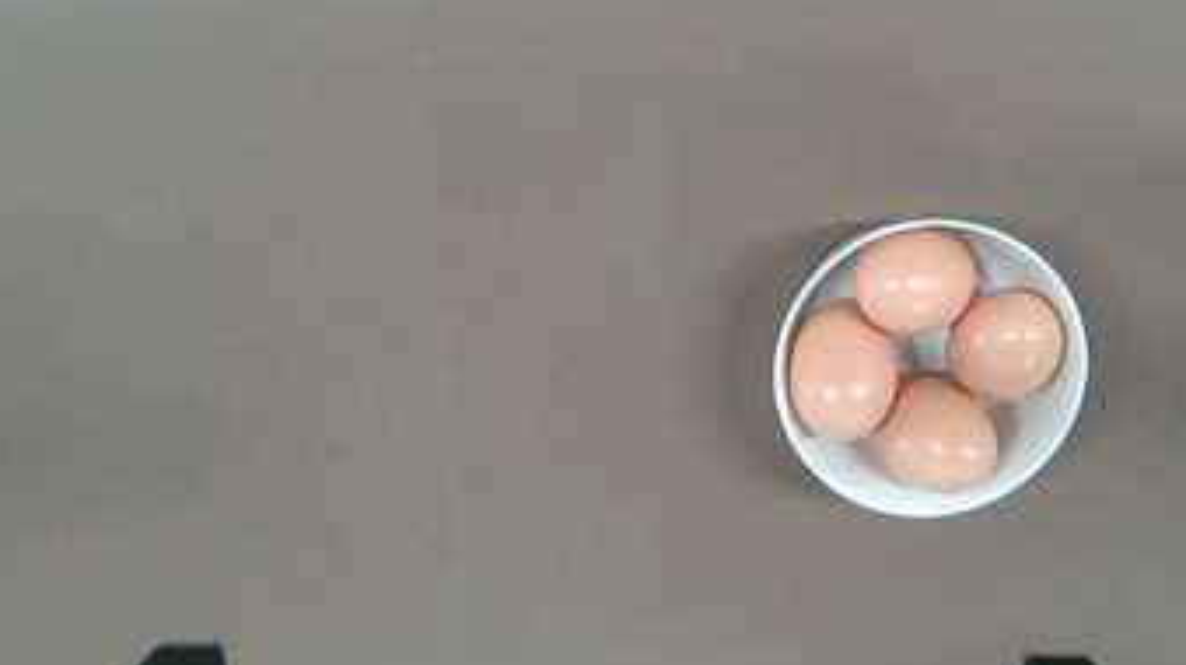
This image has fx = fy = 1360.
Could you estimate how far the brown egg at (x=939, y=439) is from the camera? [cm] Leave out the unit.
50.5
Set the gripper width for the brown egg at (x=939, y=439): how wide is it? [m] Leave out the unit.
0.044
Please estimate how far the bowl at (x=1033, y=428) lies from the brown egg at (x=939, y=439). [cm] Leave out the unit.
4.3
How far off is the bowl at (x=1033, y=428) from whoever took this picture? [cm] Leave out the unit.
52.3
